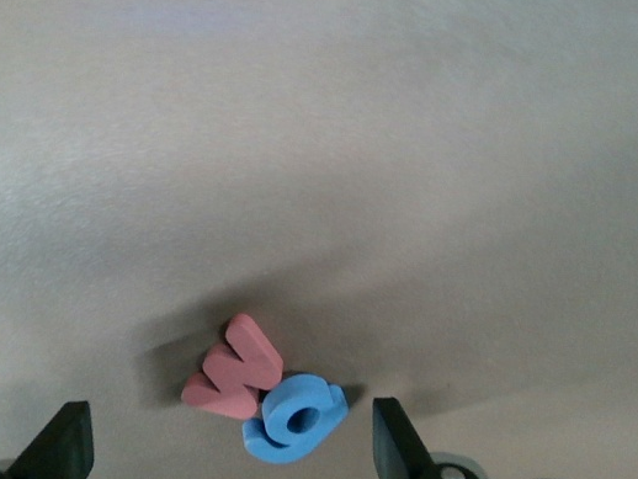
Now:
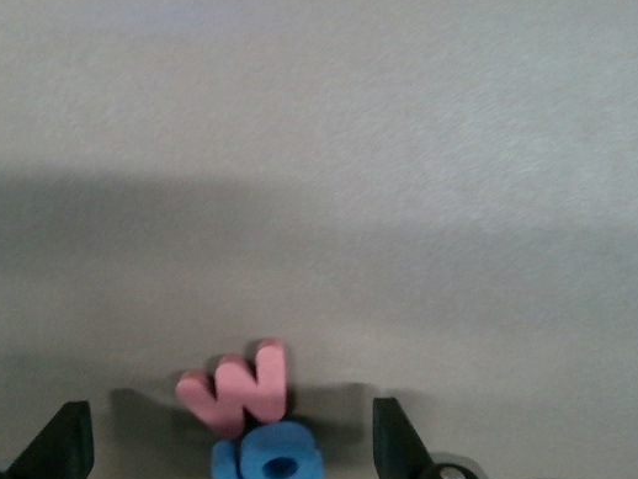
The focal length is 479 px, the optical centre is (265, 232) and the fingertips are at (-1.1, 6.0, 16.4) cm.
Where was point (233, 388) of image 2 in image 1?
[227, 374]
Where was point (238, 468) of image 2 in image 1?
[266, 435]
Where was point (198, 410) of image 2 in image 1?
[209, 407]
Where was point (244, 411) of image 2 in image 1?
[248, 388]
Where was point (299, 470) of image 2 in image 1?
[322, 416]
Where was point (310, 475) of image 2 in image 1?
[334, 416]
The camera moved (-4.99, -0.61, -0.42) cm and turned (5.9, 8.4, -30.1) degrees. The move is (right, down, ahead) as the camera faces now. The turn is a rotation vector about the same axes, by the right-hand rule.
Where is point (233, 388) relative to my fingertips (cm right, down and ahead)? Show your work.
In image 1: (227, 374)
Lens distortion: small
With the camera's turn undone = (227, 374) rotated by (-5.9, -8.4, 30.1) degrees = (71, 373)
Disparity in x = 71 - 233 = -162 px
Pixels from centre = 71 - 265 = -194 px
Depth = (focal length * move right - pixels from centre * move ahead) / disparity = (479 * (-4.99) - (-194) * (-0.42)) / (-162) = (-2390.21 - 81.48) / (-162) = -2471.69 / (-162) = 15.3 cm
Right of the camera = (x - centre x) * depth / focal length = (233 - 265) * 15.3 / 479 = -1.0 cm
Down from the camera = (y - centre y) * depth / focal length = (388 - 232) * 15.3 / 479 = 5.0 cm
From the fingertips = (right, down, depth) - fingertips = (-1.0, 5.0, 15.3) - (-1.1, 6.0, 16.4) = (0.1, -1.0, -1.1) cm
Between the fingers? maybe
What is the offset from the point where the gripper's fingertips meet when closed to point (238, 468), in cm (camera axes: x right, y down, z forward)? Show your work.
In image 1: (266, 435)
Lens distortion: small
With the camera's turn undone = (266, 435) rotated by (-5.9, -8.4, 30.1) degrees = (73, 452)
Disparity in x = 73 - 238 = -165 px
Pixels from centre = 73 - 265 = -192 px
Depth = (focal length * move right - pixels from centre * move ahead) / disparity = (479 * (-4.99) - (-192) * (-0.42)) / (-165) = (-2390.21 - 80.64) / (-165) = -2470.85 / (-165) = 15.0 cm
Right of the camera = (x - centre x) * depth / focal length = (238 - 265) * 15.0 / 479 = -0.8 cm
Down from the camera = (y - centre y) * depth / focal length = (468 - 232) * 15.0 / 479 = 7.4 cm
From the fingertips = (right, down, depth) - fingertips = (-0.8, 7.4, 15.0) - (-1.1, 6.0, 16.4) = (0.3, 1.4, -1.4) cm
Between the fingers? maybe
